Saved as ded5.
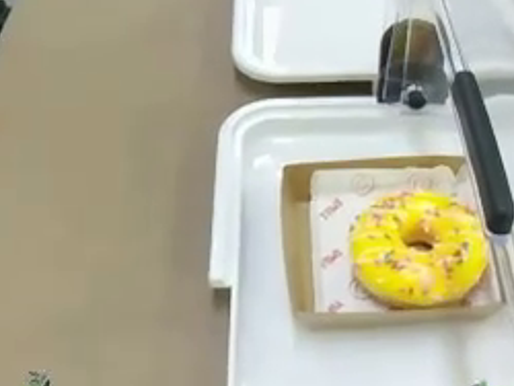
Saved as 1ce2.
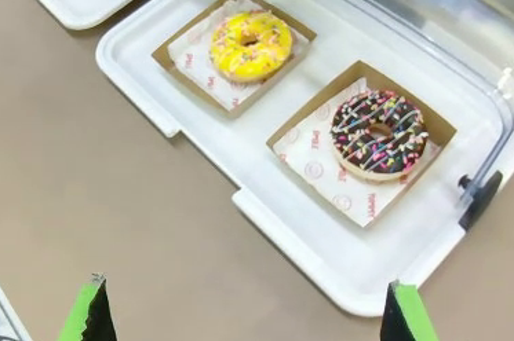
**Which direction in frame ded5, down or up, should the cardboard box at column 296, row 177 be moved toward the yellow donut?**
down

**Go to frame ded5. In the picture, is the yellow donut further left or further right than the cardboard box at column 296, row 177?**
right

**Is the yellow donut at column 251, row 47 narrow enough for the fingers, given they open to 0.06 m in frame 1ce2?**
No.

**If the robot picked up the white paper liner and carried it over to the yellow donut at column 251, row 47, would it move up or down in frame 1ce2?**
up

